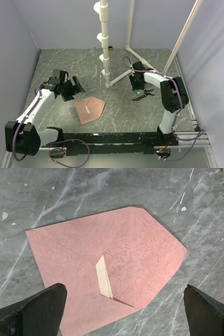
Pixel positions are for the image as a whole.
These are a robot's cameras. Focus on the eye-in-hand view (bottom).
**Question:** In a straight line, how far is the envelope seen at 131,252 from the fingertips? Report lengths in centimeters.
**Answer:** 12.9 centimeters

